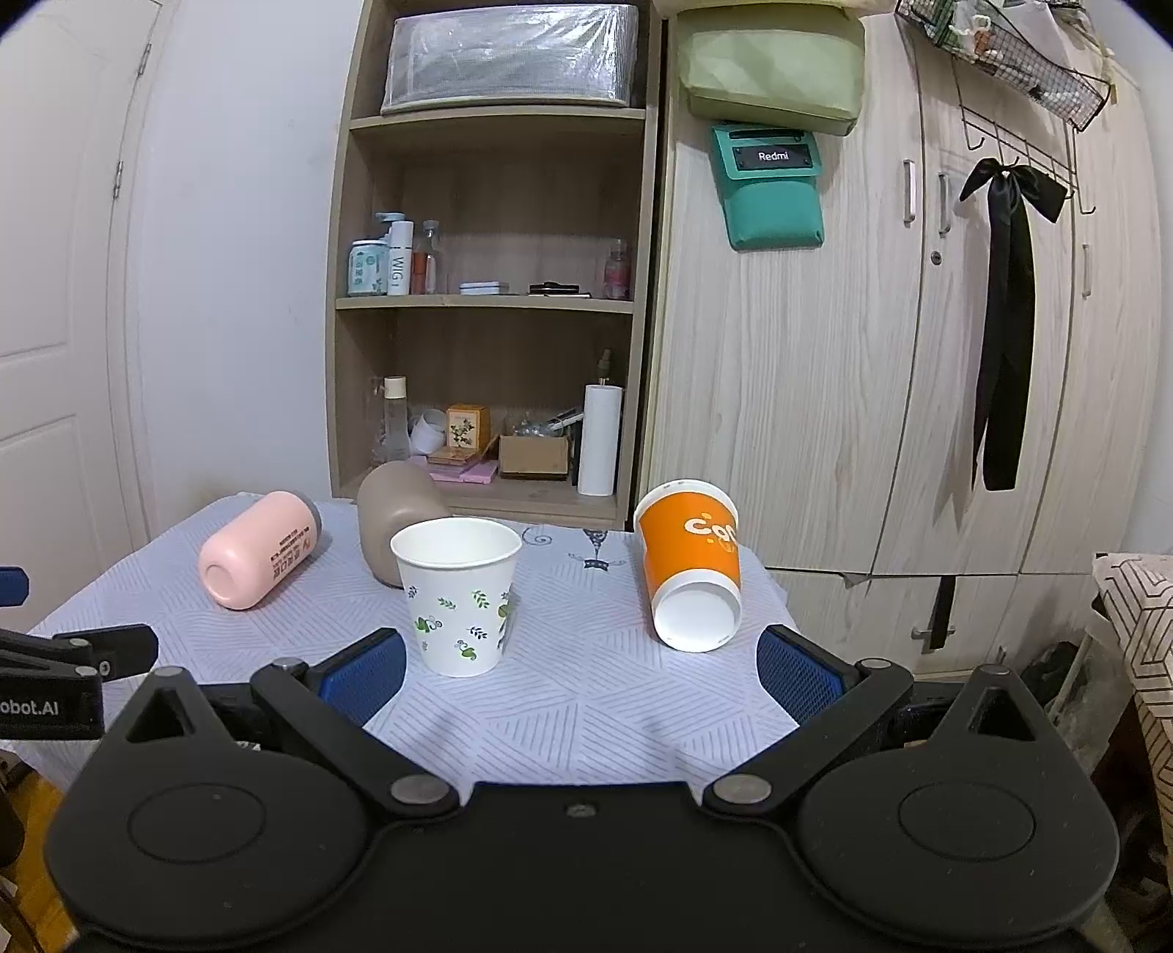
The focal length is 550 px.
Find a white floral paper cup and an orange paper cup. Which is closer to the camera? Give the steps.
White floral paper cup: pixel (454, 613), depth ~ 29.8 cm
Orange paper cup: pixel (686, 520), depth ~ 40.6 cm
Comparison: 29.8 < 40.6
Closer: white floral paper cup
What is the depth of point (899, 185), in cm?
59.5
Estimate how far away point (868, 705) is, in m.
0.073
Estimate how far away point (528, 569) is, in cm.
46.0
